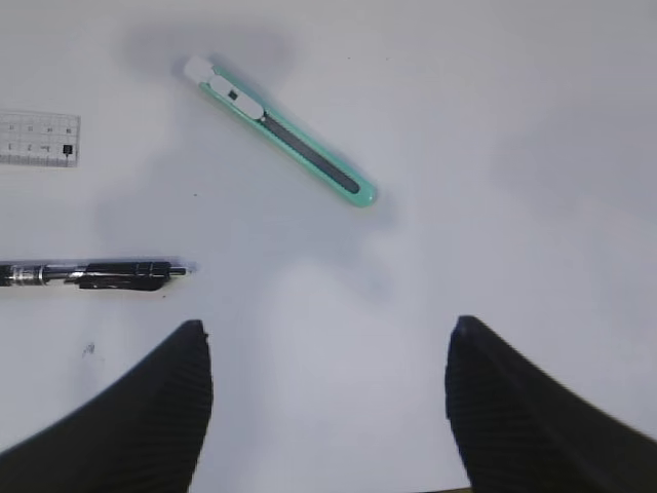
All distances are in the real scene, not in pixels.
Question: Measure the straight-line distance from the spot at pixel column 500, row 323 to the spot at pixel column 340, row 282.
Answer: 0.094 m.

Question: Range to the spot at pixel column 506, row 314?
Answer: 0.289 m.

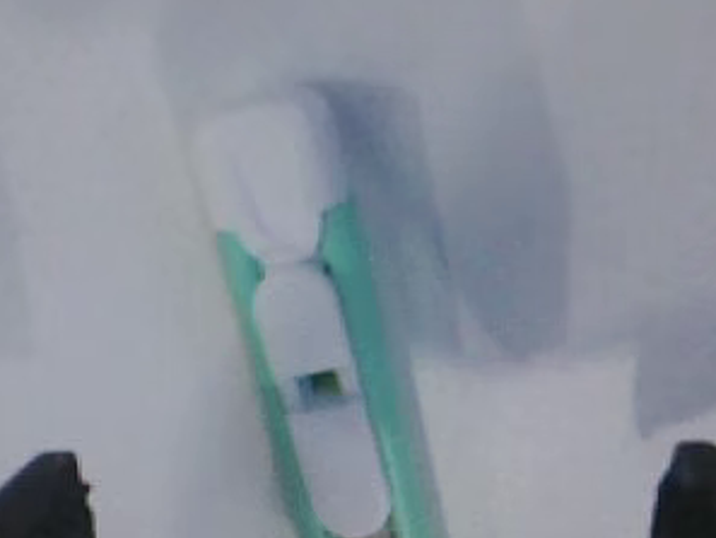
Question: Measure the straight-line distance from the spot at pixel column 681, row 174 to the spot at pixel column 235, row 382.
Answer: 0.057 m.

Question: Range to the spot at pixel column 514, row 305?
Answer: 0.138 m.

